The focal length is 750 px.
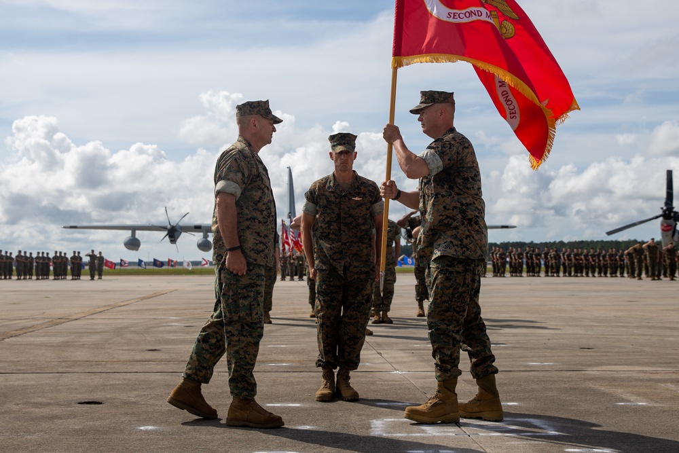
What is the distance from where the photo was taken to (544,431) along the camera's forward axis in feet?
14.3

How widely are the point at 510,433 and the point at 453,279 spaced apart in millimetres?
998

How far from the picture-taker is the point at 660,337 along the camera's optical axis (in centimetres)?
939

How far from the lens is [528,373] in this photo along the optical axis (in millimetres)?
6547

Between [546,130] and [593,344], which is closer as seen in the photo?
[546,130]

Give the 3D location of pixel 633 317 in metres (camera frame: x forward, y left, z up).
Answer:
(12.64, -4.98, -1.54)

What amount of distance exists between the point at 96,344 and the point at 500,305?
9.56 m

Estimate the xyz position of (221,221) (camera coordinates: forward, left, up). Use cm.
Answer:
(455, 72, 3)

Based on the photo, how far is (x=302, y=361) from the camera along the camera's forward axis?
732 cm

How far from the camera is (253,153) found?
4.82m

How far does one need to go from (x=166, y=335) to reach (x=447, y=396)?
5.94 meters

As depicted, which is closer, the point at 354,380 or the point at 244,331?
the point at 244,331

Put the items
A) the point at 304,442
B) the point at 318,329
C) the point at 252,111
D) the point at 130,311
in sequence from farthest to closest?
1. the point at 130,311
2. the point at 318,329
3. the point at 252,111
4. the point at 304,442

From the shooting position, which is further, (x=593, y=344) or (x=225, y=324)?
(x=593, y=344)

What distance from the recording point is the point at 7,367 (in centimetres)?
680

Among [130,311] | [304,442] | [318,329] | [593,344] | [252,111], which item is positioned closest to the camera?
[304,442]

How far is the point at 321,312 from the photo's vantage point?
580cm

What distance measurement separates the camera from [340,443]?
158 inches

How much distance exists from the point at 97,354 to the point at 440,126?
4656mm

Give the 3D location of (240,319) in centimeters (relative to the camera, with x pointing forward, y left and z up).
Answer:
(459, 61, -57)

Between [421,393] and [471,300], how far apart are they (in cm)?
103

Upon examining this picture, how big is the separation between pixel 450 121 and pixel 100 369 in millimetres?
3900

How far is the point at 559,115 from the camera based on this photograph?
19.2ft
